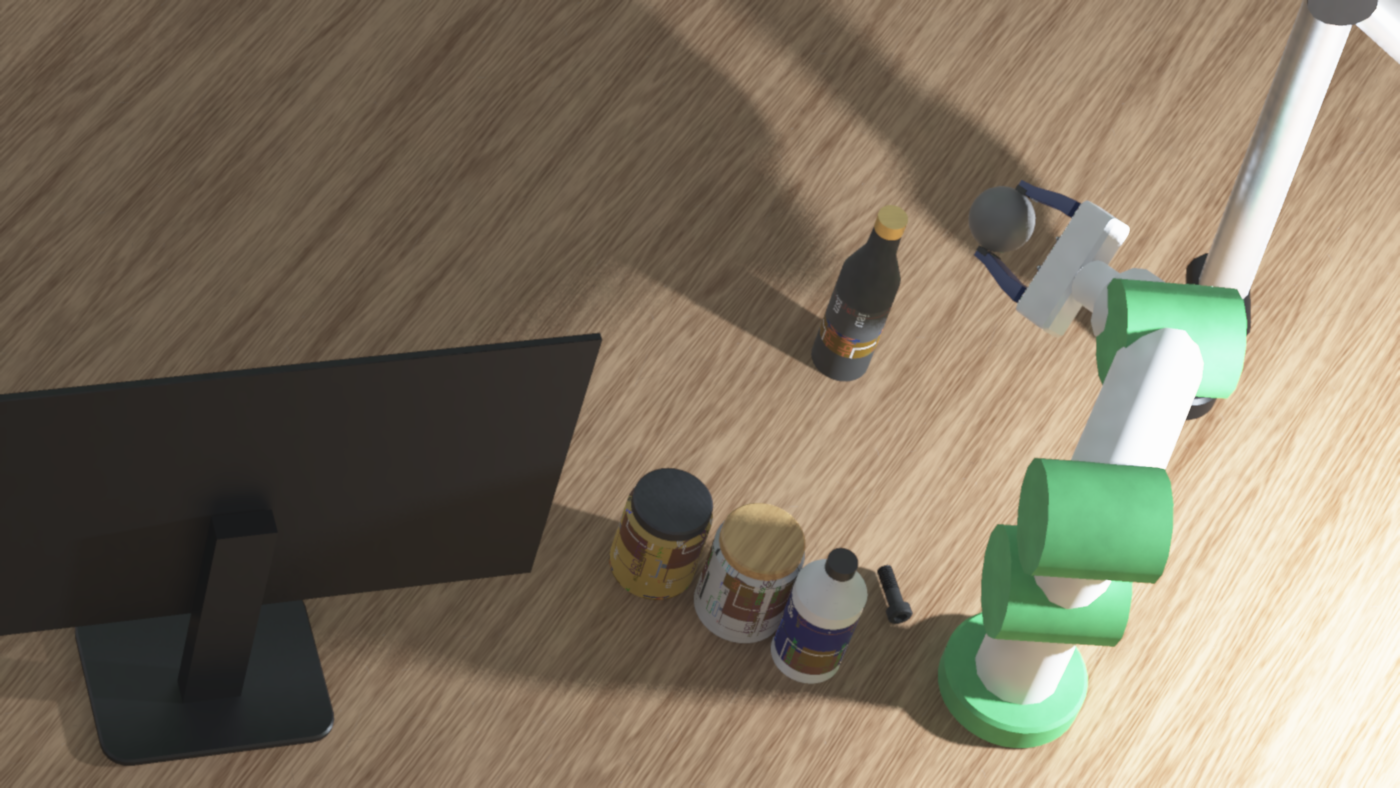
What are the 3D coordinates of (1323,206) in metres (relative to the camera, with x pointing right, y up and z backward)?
(0.664, 0.200, -4.939)

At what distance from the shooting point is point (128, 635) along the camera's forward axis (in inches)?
169.65

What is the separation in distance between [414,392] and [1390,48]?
97.7cm

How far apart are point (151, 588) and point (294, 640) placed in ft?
0.749

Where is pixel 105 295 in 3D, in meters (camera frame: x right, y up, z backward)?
(-0.583, 0.097, -4.547)

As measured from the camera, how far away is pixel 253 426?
3983mm

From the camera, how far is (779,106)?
15.970ft

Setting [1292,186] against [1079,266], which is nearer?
[1079,266]

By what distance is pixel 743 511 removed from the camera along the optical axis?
4.396 metres

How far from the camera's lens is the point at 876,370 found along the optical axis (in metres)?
4.685

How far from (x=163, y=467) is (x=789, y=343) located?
0.888 m

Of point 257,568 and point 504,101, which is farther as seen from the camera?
point 504,101

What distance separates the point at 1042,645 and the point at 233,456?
822mm

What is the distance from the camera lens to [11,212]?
15.038 ft

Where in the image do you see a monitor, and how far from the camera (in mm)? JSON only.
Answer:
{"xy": [267, 521], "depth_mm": 4087}

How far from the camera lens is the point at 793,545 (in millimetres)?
4384

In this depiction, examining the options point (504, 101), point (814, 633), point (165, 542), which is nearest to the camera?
point (165, 542)

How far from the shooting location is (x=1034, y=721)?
4.427 m
